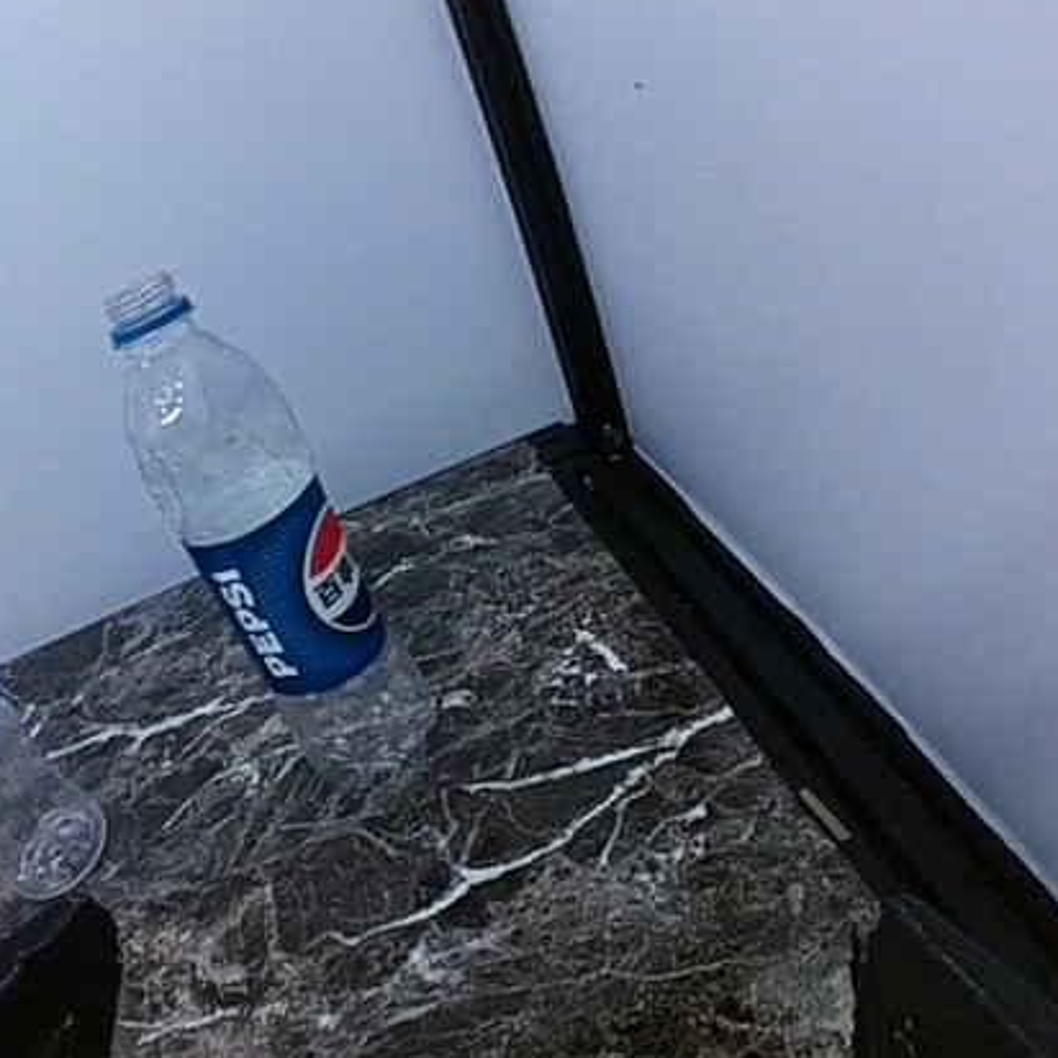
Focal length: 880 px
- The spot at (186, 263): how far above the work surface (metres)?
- approximately 0.191 m
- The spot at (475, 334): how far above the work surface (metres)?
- approximately 0.069 m
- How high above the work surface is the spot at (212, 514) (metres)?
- approximately 0.152 m
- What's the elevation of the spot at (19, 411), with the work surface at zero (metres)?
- approximately 0.151 m
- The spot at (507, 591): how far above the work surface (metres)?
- approximately 0.000 m
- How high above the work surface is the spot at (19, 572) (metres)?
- approximately 0.045 m
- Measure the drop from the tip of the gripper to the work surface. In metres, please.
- approximately 0.191 m
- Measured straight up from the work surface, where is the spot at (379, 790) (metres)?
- approximately 0.000 m
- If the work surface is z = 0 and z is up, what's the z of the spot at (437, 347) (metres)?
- approximately 0.071 m
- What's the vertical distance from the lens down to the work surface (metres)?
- approximately 0.281 m
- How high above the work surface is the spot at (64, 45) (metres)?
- approximately 0.354 m
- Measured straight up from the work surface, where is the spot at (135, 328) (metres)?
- approximately 0.223 m
